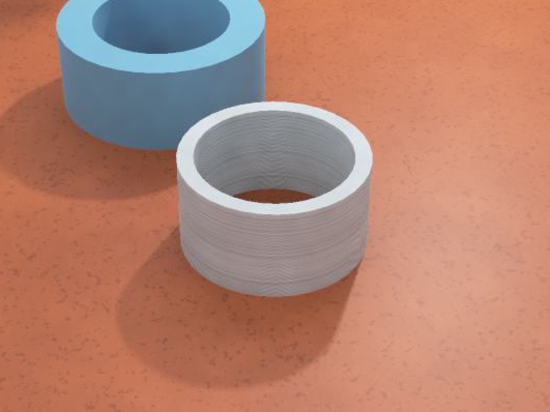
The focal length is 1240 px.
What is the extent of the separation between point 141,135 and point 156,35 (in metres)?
0.09

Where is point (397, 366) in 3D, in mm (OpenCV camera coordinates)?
(53, 70, 535)

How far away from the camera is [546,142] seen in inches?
26.47

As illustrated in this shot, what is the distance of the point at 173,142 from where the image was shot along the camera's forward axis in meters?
0.66

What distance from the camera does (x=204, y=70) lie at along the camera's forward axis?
641mm

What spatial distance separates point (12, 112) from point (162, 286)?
6.87 inches

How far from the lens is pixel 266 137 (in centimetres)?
61.7

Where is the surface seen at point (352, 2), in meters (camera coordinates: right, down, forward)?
(0.050, -0.131, 0.798)

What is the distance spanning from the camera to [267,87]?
0.71 meters

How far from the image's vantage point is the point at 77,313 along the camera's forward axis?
0.56 meters

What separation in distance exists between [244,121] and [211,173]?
3.0cm

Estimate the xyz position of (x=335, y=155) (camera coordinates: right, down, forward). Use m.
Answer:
(0.029, -0.025, 0.606)

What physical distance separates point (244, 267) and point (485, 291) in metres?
0.11

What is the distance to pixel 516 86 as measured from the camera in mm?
718

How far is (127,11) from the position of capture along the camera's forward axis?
2.335 ft

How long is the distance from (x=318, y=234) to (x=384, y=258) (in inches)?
2.08

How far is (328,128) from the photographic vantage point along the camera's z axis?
1.972 ft
